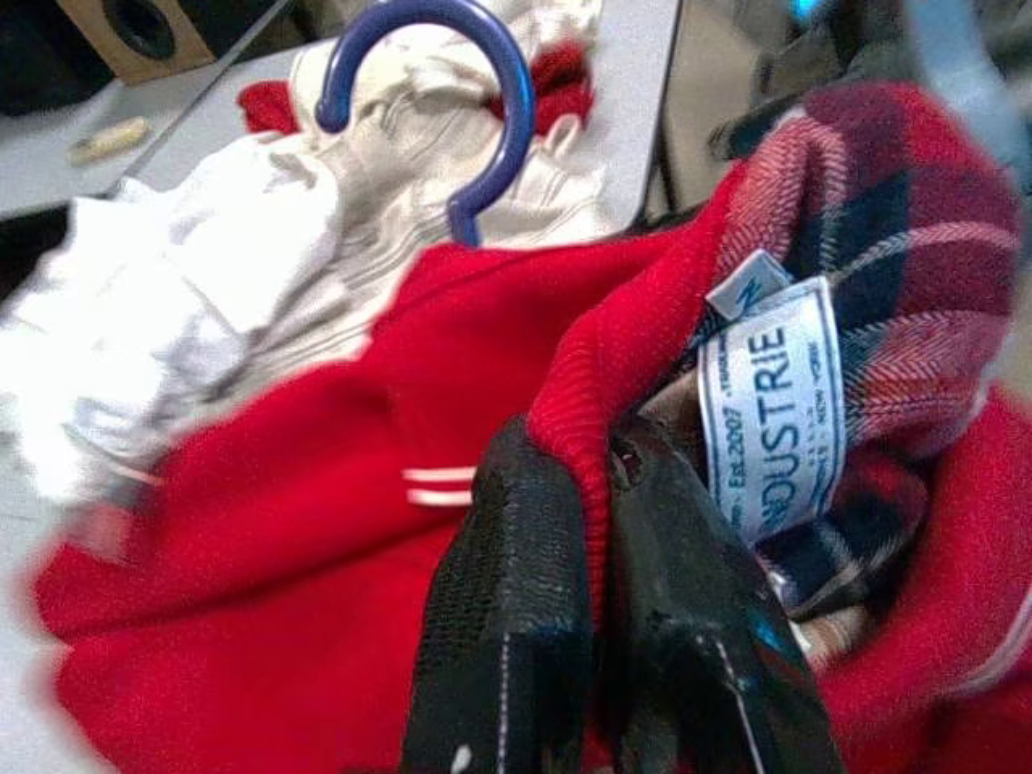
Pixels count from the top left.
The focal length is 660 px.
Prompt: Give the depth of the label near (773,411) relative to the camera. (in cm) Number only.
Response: 9

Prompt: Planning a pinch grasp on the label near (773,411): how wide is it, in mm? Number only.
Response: 18

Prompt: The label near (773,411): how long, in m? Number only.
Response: 0.03

